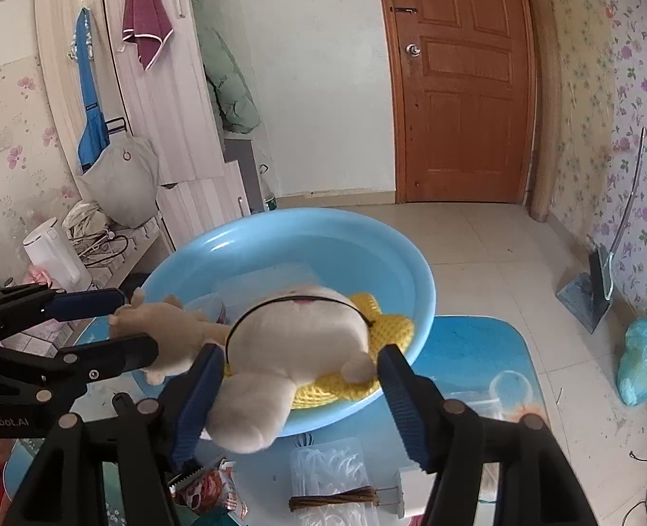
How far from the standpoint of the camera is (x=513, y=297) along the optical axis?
99.3 centimetres

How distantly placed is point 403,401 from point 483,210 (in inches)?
69.13

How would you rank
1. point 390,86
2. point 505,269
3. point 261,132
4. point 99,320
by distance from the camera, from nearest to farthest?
point 99,320
point 505,269
point 390,86
point 261,132

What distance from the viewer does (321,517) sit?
0.131 meters

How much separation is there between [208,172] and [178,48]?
0.422 metres

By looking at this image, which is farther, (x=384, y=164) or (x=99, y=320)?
(x=384, y=164)

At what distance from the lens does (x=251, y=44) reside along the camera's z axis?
114.2 centimetres

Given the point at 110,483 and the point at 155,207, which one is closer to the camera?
the point at 110,483

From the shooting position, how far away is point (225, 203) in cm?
105.5

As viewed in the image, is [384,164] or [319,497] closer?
[319,497]

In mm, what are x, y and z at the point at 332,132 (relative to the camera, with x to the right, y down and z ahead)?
(54, -687, 1442)

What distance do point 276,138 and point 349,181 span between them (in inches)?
18.47

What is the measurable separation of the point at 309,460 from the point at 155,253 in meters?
1.095

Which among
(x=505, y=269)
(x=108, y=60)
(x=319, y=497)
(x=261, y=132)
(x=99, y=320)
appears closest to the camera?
(x=319, y=497)

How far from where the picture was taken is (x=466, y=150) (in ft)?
4.675

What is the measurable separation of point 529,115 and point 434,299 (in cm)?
175.6

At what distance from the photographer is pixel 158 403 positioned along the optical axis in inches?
2.73

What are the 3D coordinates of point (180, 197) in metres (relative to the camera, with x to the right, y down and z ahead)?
(-0.517, -0.242, 0.963)

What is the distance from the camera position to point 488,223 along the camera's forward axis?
141.7cm

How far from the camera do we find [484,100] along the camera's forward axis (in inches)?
48.56

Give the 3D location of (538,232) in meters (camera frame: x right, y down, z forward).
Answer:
(1.213, -0.178, 1.320)

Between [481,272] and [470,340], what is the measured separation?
39.77 inches

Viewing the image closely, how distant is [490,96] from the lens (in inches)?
47.74
